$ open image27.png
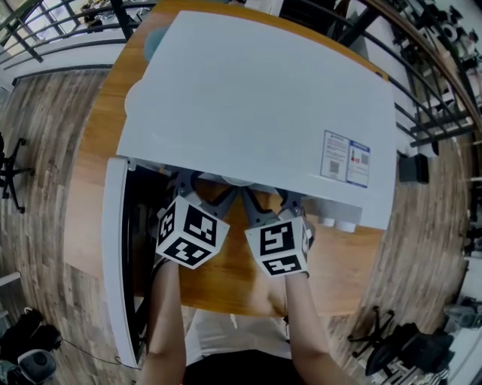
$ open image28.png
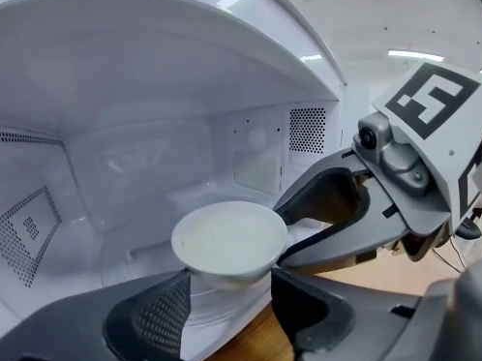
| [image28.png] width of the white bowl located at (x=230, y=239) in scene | 0.084 meters |
